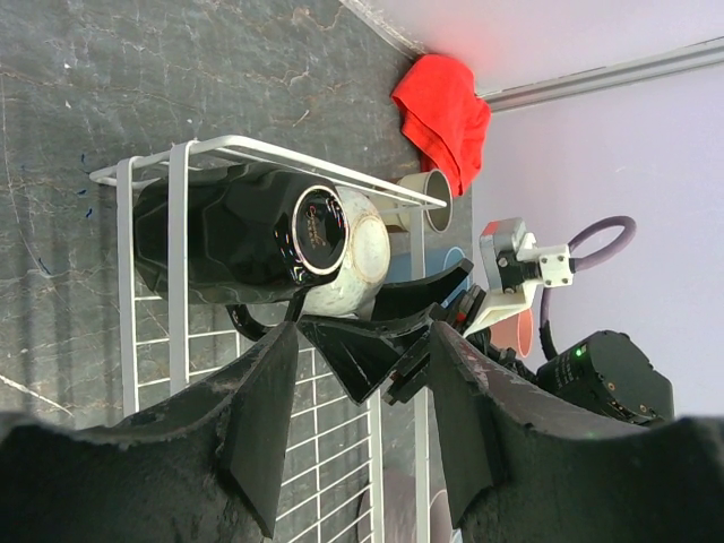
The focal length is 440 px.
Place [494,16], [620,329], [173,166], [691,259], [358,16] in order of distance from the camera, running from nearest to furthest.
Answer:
[173,166], [358,16], [494,16], [691,259], [620,329]

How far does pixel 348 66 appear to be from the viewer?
523 millimetres

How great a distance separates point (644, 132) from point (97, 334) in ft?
2.754

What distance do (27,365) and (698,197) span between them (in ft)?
2.864

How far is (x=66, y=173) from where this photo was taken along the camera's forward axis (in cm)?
27.1

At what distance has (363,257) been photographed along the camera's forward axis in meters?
0.308

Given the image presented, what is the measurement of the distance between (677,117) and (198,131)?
0.754 metres

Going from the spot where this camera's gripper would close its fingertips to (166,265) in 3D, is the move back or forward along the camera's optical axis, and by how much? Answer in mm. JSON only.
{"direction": "forward", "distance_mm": 96}

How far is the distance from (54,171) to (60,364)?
118 mm

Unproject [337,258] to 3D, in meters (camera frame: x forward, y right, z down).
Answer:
(0.240, -0.017, -0.007)

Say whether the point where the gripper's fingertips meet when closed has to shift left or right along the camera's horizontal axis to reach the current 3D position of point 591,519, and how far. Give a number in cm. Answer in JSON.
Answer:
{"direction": "right", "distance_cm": 2.7}

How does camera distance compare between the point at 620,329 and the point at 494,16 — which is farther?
the point at 620,329

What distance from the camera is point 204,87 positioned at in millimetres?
355

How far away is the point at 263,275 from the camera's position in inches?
8.59

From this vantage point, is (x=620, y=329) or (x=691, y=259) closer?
(x=691, y=259)

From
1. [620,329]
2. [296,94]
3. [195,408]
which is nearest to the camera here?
[195,408]

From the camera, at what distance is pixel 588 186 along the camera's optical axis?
0.792 m

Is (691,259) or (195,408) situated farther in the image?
(691,259)

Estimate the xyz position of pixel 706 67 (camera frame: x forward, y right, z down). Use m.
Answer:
(0.695, 0.537, -0.324)

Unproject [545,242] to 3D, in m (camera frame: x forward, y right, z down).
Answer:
(0.834, 0.335, -0.053)

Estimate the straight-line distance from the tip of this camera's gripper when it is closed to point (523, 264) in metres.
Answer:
0.151

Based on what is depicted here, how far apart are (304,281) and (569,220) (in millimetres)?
720

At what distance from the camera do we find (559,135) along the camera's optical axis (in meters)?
0.820

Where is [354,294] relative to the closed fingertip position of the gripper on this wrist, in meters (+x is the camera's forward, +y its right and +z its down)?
(0.158, -0.008, -0.003)

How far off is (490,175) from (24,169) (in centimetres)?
79.0

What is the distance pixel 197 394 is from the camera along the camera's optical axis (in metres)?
0.087

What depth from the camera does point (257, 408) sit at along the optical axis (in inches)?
3.66
